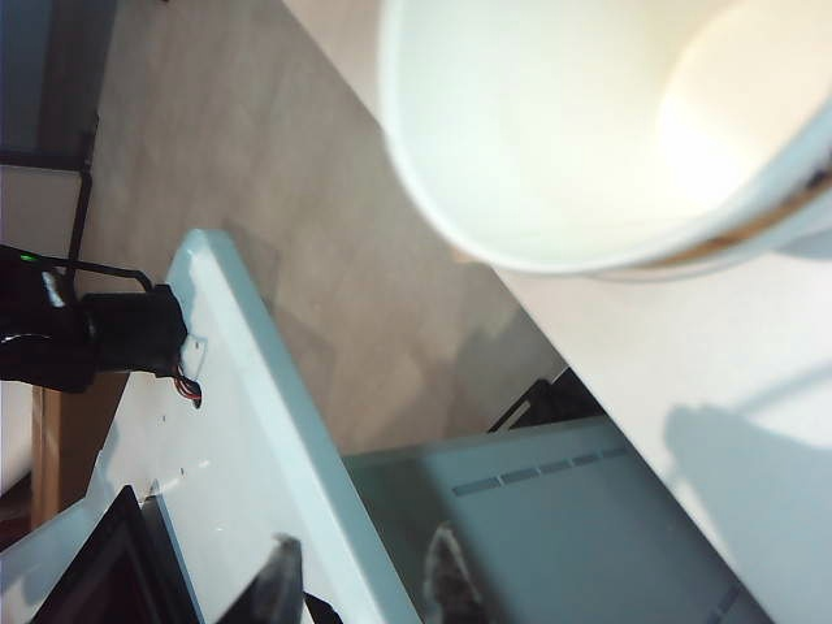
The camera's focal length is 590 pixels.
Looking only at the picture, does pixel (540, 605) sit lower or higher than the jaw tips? lower
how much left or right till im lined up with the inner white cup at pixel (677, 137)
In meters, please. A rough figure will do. right: 0.08
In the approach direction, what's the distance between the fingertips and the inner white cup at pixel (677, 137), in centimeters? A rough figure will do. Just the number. 12
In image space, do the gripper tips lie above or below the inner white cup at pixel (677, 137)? below
